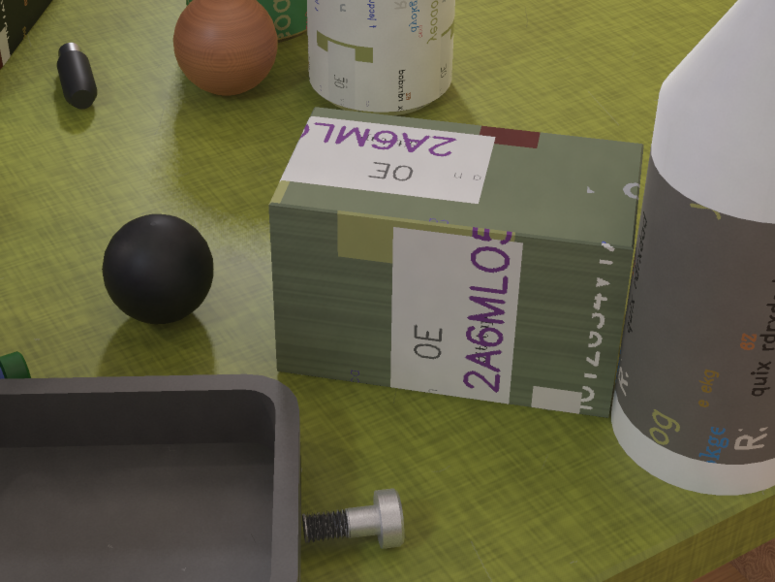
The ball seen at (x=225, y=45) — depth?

65.1cm

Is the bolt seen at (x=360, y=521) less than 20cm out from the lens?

no

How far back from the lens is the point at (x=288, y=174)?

49.1cm

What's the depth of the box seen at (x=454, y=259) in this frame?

47.5cm

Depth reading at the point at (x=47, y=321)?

54.6cm

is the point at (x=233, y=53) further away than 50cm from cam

yes

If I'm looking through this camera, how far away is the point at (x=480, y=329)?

49.2cm

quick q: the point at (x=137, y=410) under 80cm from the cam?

yes

